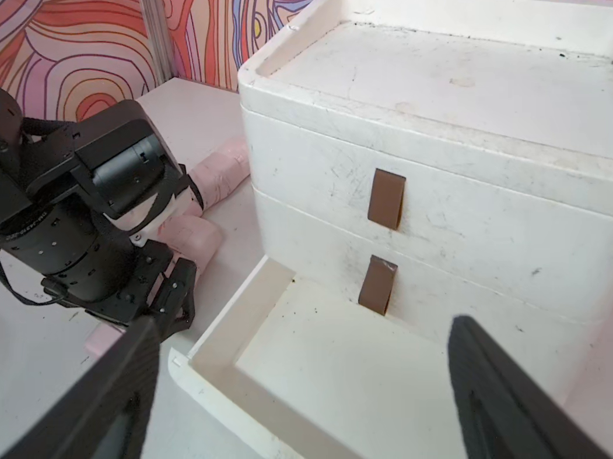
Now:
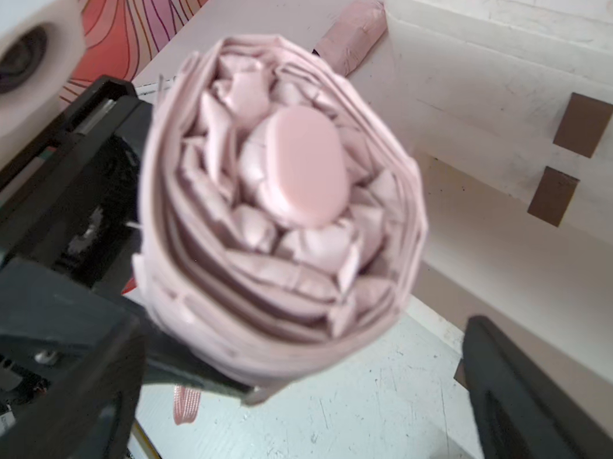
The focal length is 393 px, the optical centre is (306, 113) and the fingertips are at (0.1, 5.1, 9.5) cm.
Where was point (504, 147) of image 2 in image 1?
[339, 239]
